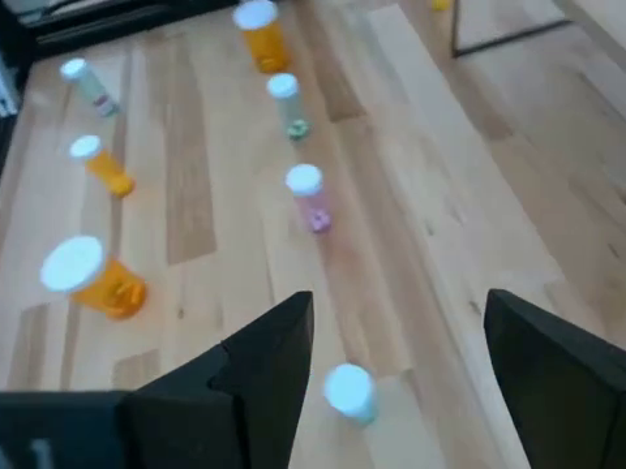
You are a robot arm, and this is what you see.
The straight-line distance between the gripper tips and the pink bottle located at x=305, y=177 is 23.1 centimetres.
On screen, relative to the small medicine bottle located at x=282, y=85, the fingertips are lower.
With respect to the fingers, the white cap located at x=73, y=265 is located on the left.
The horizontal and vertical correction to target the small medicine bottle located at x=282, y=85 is 8.5 centimetres to the left and 5.0 centimetres up.
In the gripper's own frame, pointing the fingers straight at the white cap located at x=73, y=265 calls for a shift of 21.9 centimetres to the left and 7.0 centimetres down.
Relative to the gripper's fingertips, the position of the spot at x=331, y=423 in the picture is lower.
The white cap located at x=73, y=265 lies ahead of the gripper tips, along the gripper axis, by 18.0 centimetres.
